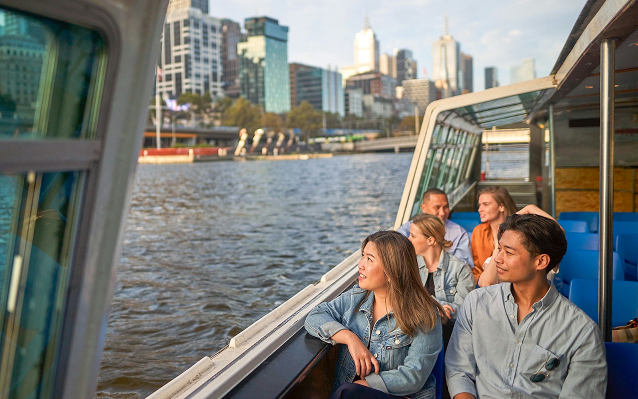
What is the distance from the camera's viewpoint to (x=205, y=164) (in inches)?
2936

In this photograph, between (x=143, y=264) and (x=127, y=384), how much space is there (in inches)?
315

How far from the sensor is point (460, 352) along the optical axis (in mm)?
2326

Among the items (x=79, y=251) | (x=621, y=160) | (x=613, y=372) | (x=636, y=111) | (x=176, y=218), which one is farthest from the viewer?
(x=176, y=218)

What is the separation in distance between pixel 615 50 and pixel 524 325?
1.97 meters

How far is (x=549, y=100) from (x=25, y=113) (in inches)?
261

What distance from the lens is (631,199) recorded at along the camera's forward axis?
8680 mm

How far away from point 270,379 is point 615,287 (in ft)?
7.25

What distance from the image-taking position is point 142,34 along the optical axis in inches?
45.2

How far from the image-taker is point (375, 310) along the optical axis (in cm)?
246

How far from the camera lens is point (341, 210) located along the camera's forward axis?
27.9m

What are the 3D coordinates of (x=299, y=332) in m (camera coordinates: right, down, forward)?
(-0.10, 0.65, 2.65)

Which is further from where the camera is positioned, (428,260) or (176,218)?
(176,218)

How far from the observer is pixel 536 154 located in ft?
40.4

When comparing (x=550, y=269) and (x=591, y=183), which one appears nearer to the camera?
(x=550, y=269)

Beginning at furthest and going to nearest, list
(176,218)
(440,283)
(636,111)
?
1. (176,218)
2. (636,111)
3. (440,283)

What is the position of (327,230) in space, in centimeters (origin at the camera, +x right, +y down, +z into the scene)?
(35, 122, 2109)

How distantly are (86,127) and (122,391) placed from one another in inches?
243

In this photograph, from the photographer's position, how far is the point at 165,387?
7.01ft

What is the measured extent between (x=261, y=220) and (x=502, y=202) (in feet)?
67.4

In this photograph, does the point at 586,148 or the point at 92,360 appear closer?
the point at 92,360

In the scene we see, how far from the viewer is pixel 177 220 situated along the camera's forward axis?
2362 cm

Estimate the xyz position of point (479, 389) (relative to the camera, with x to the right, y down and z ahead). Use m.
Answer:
(0.68, 0.80, 2.28)
